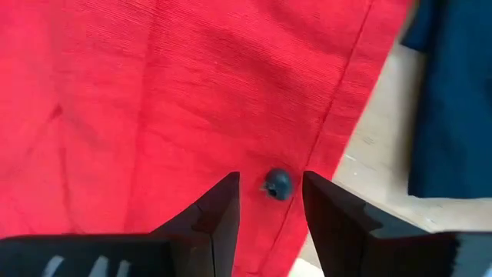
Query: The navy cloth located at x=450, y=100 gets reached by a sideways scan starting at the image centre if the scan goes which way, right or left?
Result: right
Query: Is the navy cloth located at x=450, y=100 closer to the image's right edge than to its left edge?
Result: yes
